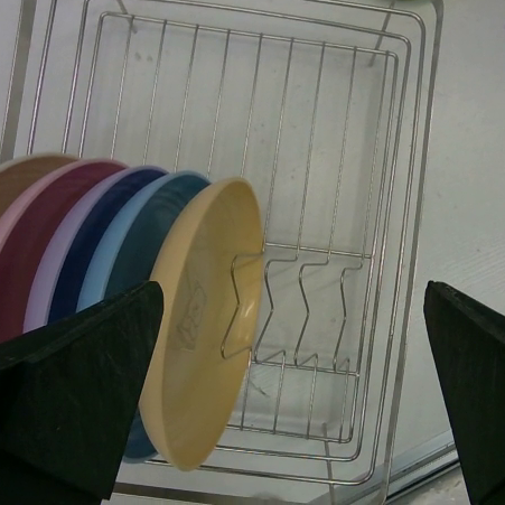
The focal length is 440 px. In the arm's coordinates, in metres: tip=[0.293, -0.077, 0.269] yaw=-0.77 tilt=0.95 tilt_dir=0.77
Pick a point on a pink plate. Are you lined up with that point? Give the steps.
Pink plate: pixel (16, 244)
Where the gripper would land if it went straight down: (292, 277)
Offset right in the picture: about -0.141 m
Offset up in the picture: about 0.021 m
Picture right, in the arm's axes = (cos(yaw), sin(yaw)) = (cos(-0.77), sin(-0.77)) = (0.718, -0.696)
Picture up, in the arm's axes = (-sin(yaw), cos(yaw)) = (0.696, 0.718)
Move = offset right * picture right + offset up * picture up = -0.141 * (0.718, -0.696) + 0.021 * (0.696, 0.718) = (-0.087, 0.113) m
Target = tip + move = (0.293, -0.077) + (-0.087, 0.113) = (0.206, 0.036) m
Distance to move = sqrt((-0.087)^2 + 0.113^2) = 0.143 m
Lined up (within 0.02 m)? 0.143 >= 0.02, so no
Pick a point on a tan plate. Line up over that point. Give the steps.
Tan plate: pixel (192, 384)
Where the gripper would land if it went straight down: (292, 277)
Offset right in the picture: about -0.068 m
Offset up in the picture: about -0.070 m
Picture right, in the arm's axes = (cos(yaw), sin(yaw)) = (cos(-0.77), sin(-0.77)) = (0.718, -0.696)
Picture up, in the arm's axes = (-sin(yaw), cos(yaw)) = (0.696, 0.718)
Move = offset right * picture right + offset up * picture up = -0.068 * (0.718, -0.696) + (-0.070) * (0.696, 0.718) = (-0.098, -0.003) m
Target = tip + move = (0.293, -0.077) + (-0.098, -0.003) = (0.195, -0.080) m
Distance to move = sqrt((-0.098)^2 + (-0.003)^2) = 0.098 m
Lined up before moving (within 0.02 m)? 0.098 >= 0.02, so no
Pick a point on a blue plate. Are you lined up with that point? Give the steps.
Blue plate: pixel (122, 261)
Where the gripper would land if it went straight down: (292, 277)
Offset right in the picture: about -0.088 m
Offset up in the picture: about 0.012 m
Picture right, in the arm's axes = (cos(yaw), sin(yaw)) = (cos(-0.77), sin(-0.77)) = (0.718, -0.696)
Picture up, in the arm's axes = (-sin(yaw), cos(yaw)) = (0.696, 0.718)
Move = offset right * picture right + offset up * picture up = -0.088 * (0.718, -0.696) + 0.012 * (0.696, 0.718) = (-0.055, 0.070) m
Target = tip + move = (0.293, -0.077) + (-0.055, 0.070) = (0.238, -0.007) m
Distance to move = sqrt((-0.055)^2 + 0.070^2) = 0.089 m
Lined up (within 0.02 m)? 0.089 >= 0.02, so no
